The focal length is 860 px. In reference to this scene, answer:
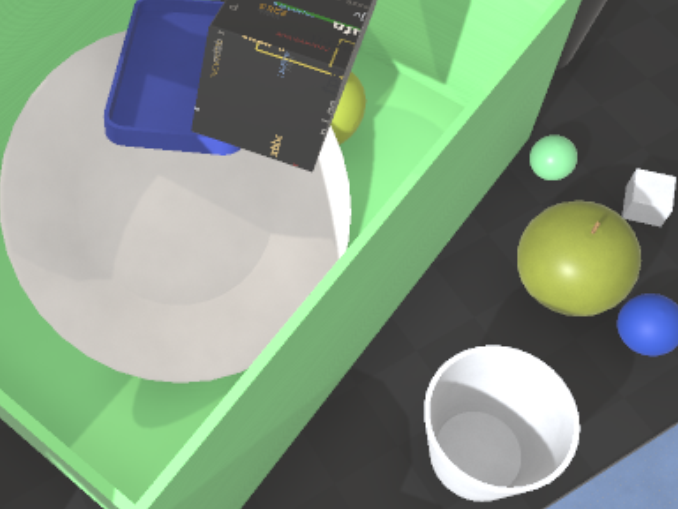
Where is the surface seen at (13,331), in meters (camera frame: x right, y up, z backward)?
(-0.226, -0.053, -0.578)

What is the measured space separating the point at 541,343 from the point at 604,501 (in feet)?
2.548

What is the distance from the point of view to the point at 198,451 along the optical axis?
0.382 m

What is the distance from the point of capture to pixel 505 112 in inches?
21.30

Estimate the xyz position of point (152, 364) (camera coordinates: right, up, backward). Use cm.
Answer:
(-12.0, -7.1, -54.7)

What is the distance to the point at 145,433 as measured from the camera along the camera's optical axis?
548mm

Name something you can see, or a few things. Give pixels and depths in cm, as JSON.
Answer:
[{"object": "box", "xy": [293, 27], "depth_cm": 43.7}, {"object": "tray", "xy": [161, 76], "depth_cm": 52.4}, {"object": "plate", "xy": [159, 234], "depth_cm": 57.1}, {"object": "ball", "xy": [553, 158], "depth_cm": 62.7}]

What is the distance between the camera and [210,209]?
587 millimetres

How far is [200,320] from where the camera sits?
1.882 feet

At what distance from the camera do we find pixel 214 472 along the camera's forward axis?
1.402 feet

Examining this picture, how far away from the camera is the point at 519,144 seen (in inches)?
25.64

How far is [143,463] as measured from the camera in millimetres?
539
